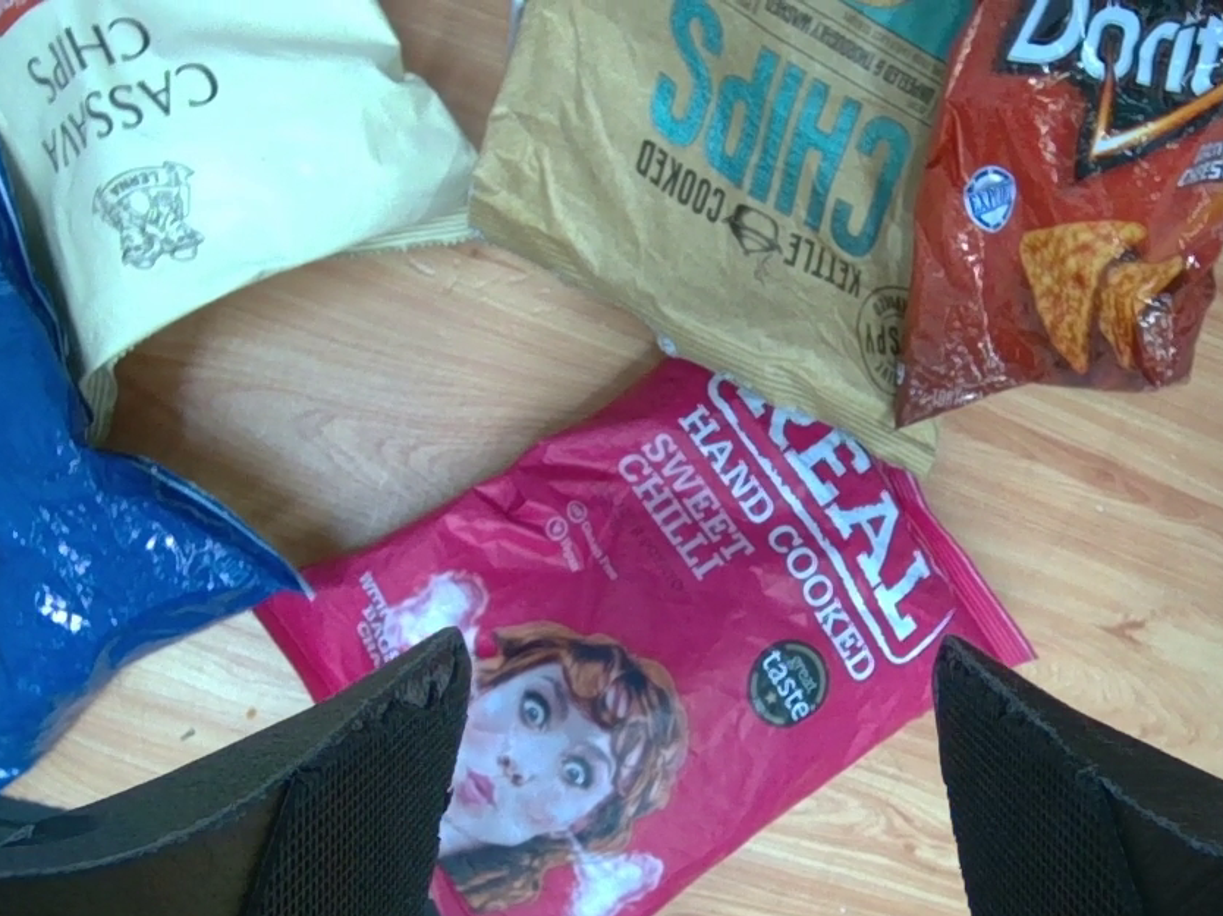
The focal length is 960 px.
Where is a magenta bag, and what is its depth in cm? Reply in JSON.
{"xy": [707, 584], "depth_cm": 35.4}
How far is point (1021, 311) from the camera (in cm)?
35.3
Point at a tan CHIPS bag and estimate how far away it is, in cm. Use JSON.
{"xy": [707, 122], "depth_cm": 32.9}
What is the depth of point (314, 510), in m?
0.364
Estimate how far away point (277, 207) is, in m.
0.278
